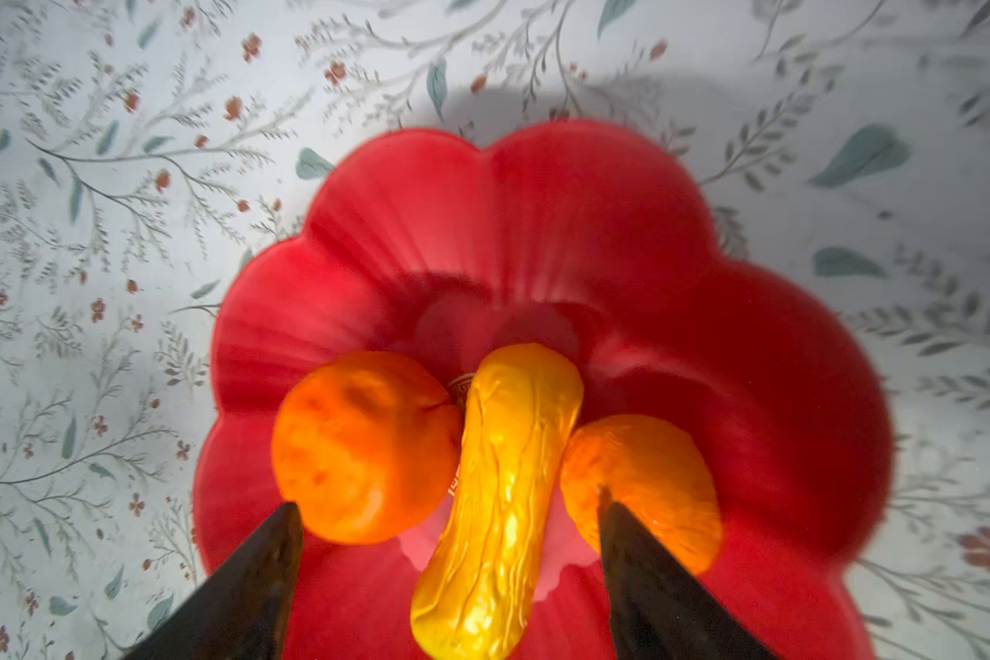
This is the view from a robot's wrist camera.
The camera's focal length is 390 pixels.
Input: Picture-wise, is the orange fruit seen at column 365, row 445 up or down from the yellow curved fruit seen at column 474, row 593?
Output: Up
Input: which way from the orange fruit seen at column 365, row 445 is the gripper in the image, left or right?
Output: Right
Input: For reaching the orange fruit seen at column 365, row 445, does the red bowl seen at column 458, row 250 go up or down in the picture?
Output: Down
